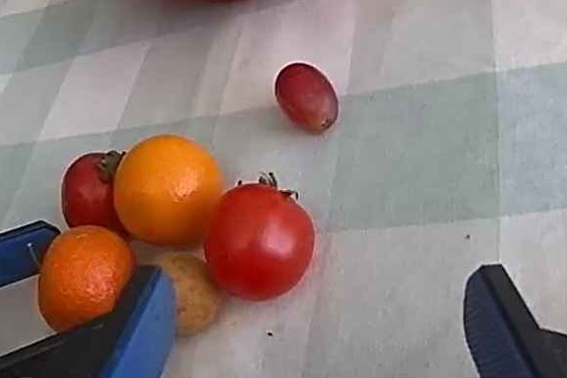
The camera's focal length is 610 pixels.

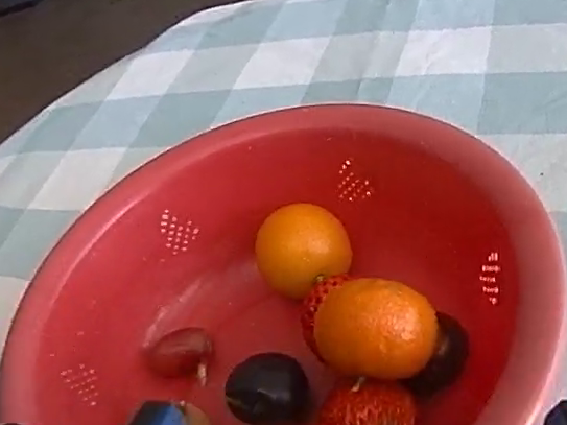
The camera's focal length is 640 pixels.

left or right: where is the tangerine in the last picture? Right.
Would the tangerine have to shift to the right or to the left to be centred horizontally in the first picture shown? Right.
